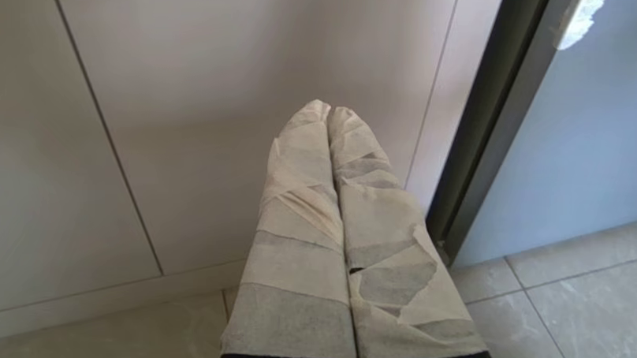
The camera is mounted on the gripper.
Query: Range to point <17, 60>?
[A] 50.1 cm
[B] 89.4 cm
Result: [A] 50.1 cm
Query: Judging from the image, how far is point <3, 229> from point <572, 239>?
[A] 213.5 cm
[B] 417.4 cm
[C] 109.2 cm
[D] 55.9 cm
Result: [C] 109.2 cm
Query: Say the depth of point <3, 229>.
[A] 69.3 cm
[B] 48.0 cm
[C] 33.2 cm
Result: [A] 69.3 cm
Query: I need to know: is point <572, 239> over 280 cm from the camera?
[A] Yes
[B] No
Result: [B] No
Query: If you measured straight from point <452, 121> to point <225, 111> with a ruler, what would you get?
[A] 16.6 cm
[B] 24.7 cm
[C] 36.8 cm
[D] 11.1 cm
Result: [C] 36.8 cm
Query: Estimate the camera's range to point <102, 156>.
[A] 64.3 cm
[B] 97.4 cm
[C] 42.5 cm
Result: [A] 64.3 cm
